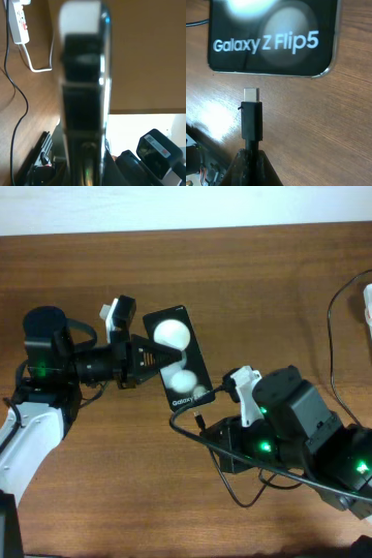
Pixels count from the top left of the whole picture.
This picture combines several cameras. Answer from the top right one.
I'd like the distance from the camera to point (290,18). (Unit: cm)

7.7

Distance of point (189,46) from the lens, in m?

0.507

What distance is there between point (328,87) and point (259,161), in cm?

25.4

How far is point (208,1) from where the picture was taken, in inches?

19.1

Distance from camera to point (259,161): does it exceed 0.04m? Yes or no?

Yes.

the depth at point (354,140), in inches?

11.3

